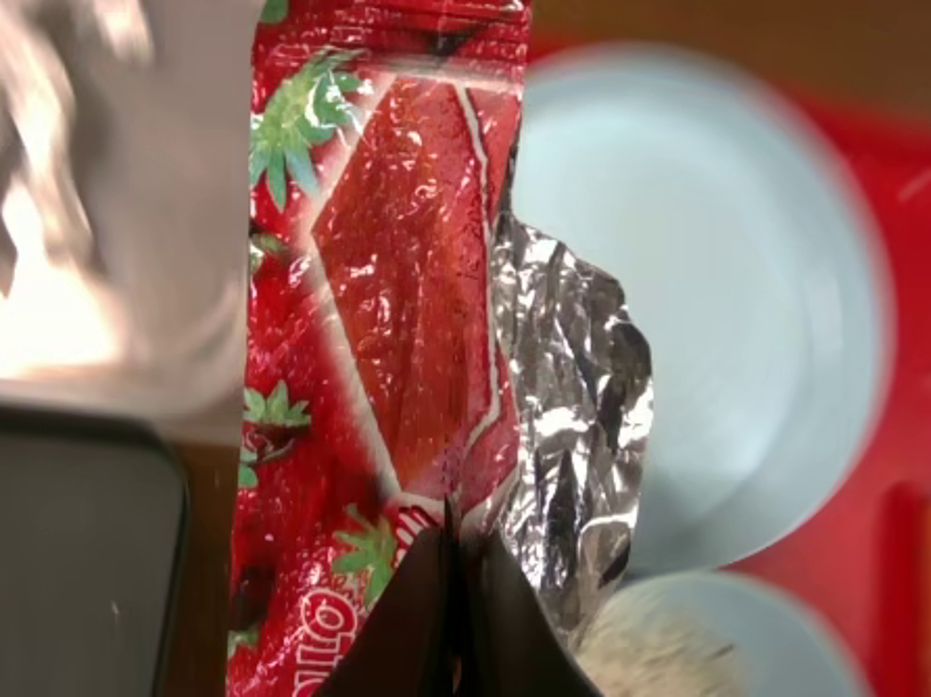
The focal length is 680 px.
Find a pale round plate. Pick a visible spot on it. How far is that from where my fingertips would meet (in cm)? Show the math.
Where the fingertips would meet: at (459, 564), depth ≈ 9.5 cm
Pale round plate: at (681, 176), depth ≈ 25.2 cm
Forward = object depth − fingertip depth = 25.2 − 9.5 = 15.7 cm
Right of the fingertips ≈ 8.1 cm
Down from the fingertips ≈ -8.9 cm
Total distance = √(forward² + right² + down²) = √(15.7² + 8.1² + (-8.9)²) = 19.8 cm
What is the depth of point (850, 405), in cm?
25.3
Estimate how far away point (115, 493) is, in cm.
21.0
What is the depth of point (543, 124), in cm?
24.2
